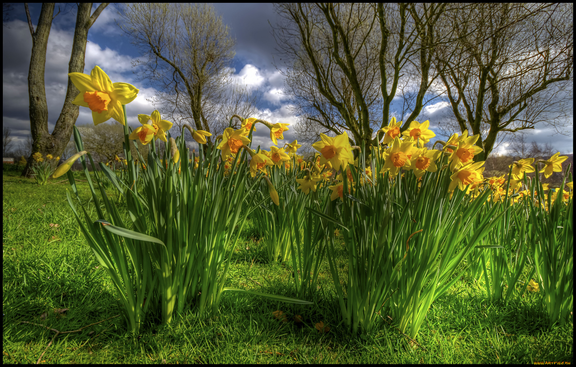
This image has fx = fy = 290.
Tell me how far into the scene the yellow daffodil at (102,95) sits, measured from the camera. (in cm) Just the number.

39.6

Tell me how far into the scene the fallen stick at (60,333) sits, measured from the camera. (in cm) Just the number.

47.1

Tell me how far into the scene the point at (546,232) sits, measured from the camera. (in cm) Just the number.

54.6

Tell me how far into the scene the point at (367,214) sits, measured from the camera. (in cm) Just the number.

46.8

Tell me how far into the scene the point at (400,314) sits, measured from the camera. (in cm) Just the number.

48.7

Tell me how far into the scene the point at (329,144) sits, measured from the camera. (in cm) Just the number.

45.3

